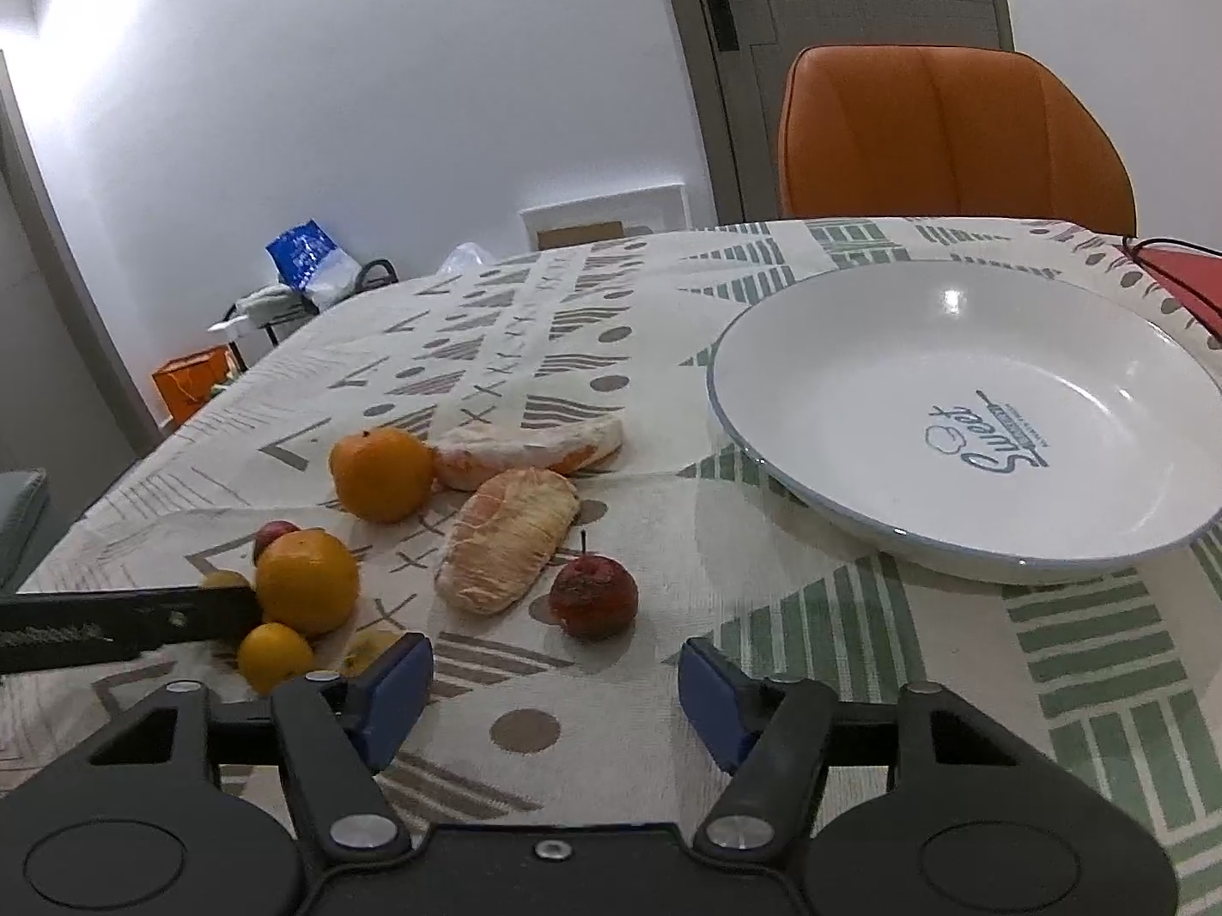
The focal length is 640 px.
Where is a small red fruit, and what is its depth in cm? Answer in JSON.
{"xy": [594, 599], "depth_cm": 17.9}
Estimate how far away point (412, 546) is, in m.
0.247
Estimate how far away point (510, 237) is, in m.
1.753
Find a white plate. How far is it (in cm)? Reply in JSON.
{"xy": [995, 425], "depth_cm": 20.6}
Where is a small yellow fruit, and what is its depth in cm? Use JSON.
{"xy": [275, 653], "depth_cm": 18.9}
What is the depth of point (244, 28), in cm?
143.7
